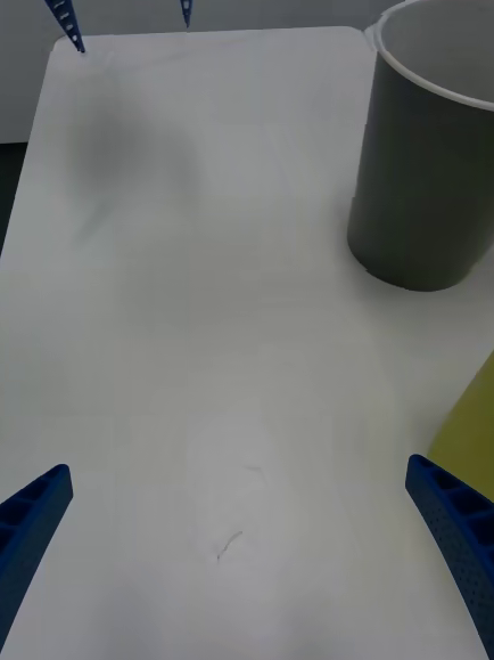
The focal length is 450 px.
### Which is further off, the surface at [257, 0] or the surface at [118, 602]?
surface at [257, 0]

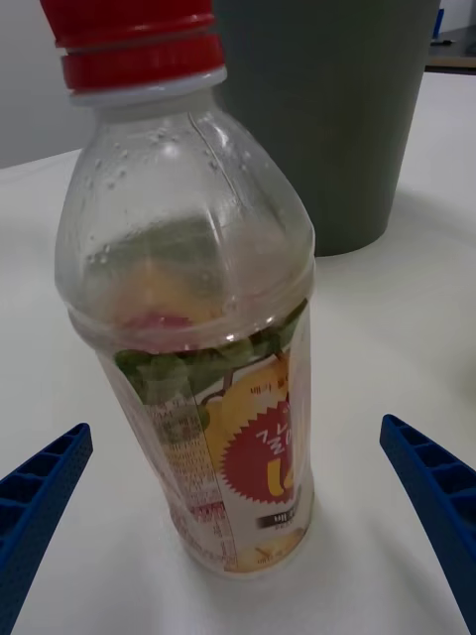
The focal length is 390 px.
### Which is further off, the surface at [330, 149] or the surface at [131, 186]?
surface at [330, 149]

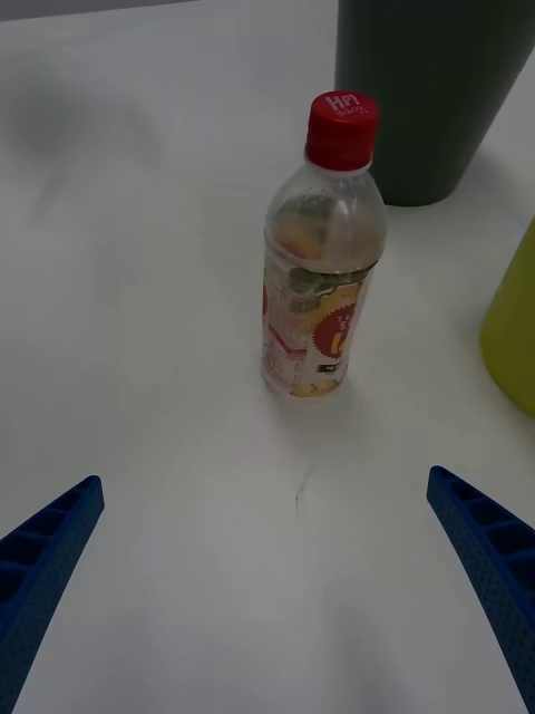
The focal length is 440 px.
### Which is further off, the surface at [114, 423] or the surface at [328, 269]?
surface at [114, 423]

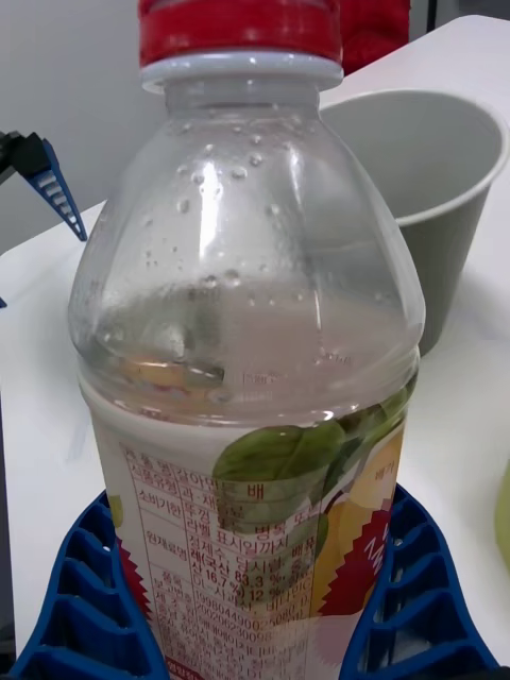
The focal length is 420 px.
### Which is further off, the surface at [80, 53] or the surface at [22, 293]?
surface at [80, 53]

